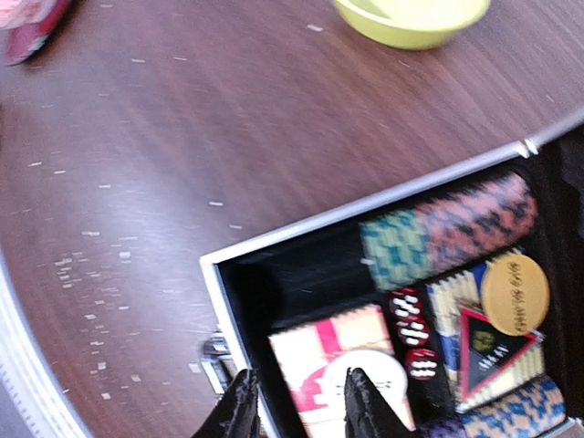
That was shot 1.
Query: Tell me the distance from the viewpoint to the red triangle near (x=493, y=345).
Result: 0.140 m
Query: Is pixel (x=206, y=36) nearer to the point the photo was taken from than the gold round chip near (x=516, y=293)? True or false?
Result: false
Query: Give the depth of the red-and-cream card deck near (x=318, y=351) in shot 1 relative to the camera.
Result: 0.167 m
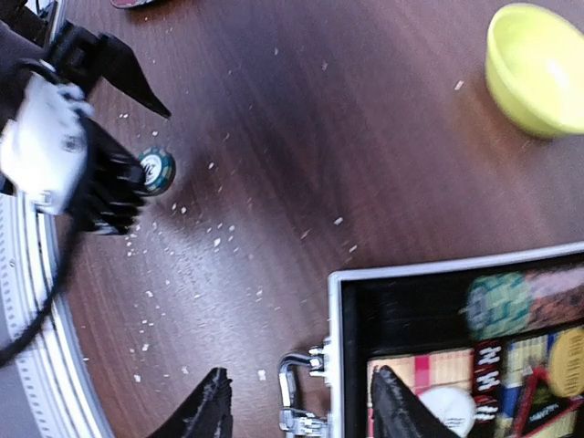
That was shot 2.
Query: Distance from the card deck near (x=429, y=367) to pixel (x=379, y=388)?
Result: 0.103 m
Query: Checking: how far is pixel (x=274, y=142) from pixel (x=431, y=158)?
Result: 0.118 m
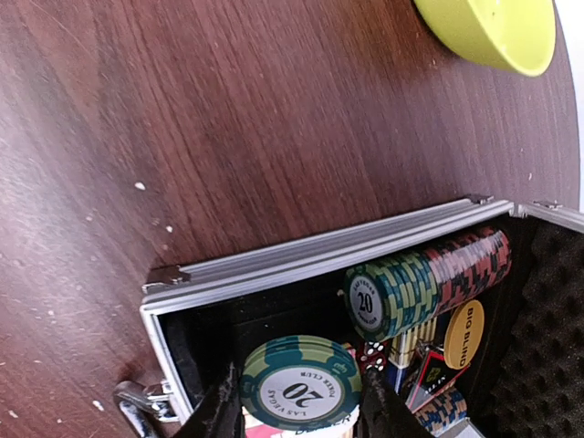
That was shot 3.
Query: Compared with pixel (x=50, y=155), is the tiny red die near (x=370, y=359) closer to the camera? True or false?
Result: false
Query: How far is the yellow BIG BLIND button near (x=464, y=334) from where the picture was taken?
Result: 0.166 m
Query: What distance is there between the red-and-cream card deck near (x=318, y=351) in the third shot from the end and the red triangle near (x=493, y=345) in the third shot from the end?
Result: 0.102 m
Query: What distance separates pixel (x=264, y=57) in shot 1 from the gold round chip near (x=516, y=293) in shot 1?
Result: 0.230 m
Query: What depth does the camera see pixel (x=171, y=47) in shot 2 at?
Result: 0.274 m
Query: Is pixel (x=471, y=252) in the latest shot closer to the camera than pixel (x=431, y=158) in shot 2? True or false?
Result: true
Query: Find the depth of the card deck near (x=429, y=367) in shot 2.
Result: 0.162 m
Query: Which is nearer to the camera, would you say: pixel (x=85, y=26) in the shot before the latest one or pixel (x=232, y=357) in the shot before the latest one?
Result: pixel (x=232, y=357) in the shot before the latest one
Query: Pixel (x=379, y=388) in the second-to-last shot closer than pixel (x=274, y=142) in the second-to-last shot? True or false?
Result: true
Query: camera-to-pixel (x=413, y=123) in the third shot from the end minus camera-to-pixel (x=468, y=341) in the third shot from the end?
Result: 0.048 m
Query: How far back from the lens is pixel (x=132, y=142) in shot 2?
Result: 0.259 m
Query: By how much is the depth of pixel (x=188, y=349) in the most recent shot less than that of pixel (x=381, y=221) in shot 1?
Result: 0.062 m
